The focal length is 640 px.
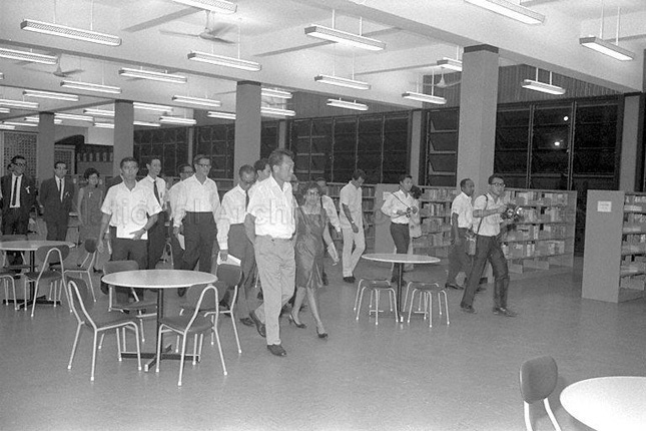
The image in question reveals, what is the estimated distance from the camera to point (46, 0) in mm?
9594

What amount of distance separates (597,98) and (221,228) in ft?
32.8

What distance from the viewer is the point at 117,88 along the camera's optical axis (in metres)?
14.2

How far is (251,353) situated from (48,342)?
1.77 metres

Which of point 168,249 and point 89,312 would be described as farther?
point 168,249

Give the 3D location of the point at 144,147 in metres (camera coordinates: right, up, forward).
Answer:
(-6.97, 2.64, 25.08)

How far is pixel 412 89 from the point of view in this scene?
16000mm

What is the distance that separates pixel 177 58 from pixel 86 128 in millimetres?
17943

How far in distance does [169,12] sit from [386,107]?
28.9 feet

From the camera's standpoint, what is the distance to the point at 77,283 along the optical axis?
4.52m

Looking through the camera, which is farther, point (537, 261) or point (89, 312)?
point (537, 261)

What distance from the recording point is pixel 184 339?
178 inches

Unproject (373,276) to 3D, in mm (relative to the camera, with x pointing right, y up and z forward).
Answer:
(796, -964, 10195)

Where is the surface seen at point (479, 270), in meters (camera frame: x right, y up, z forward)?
(1.78, -0.62, 7.32)

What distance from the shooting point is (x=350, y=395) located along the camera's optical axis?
4426 millimetres

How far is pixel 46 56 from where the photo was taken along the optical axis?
34.4 feet

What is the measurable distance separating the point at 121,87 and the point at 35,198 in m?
6.58

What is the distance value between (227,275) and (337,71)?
9.57m

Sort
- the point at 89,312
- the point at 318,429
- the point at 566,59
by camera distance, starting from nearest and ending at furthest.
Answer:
the point at 318,429, the point at 89,312, the point at 566,59

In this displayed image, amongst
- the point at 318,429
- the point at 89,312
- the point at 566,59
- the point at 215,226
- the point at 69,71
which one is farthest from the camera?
the point at 69,71

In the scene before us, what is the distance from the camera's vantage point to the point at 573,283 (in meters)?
10.3

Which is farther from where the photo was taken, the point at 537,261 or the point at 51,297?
the point at 537,261

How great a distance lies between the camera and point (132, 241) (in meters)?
6.31
